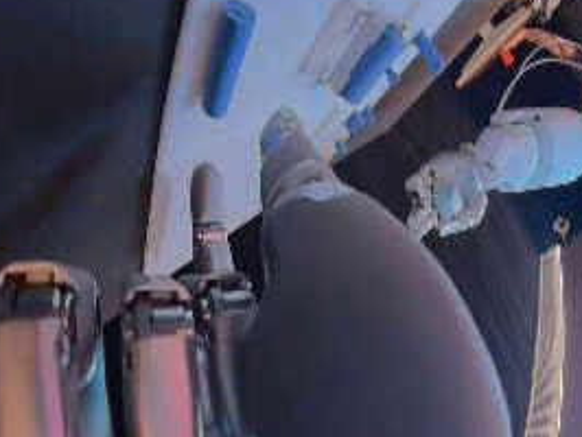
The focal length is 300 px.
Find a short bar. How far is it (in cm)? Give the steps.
Position in the image: (226, 55)
Endpoints: (211, 117), (240, 0)
Size in the image = √((240 - 211)² + (117 - 0)²) = 121 px
Real size ≈ 4.9 cm
Depth = focal length · real size / size in the image = 300 · 4.9 / 121 = 12.1 cm
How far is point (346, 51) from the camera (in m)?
0.188
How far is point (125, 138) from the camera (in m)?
0.137
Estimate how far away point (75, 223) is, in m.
0.154
